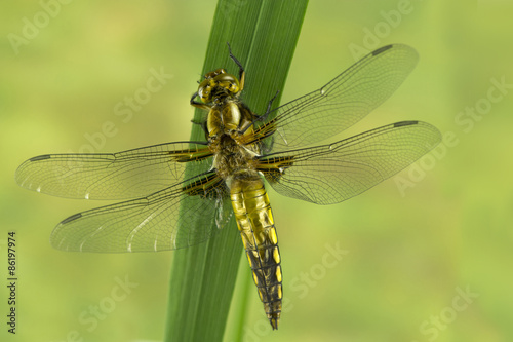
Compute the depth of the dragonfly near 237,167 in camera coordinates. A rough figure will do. around 10 centimetres
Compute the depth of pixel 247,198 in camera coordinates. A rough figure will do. around 10 centimetres
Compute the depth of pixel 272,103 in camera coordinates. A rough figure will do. around 9 centimetres
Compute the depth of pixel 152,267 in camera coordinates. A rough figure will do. around 14 centimetres
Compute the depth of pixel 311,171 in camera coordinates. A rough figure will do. around 10 centimetres
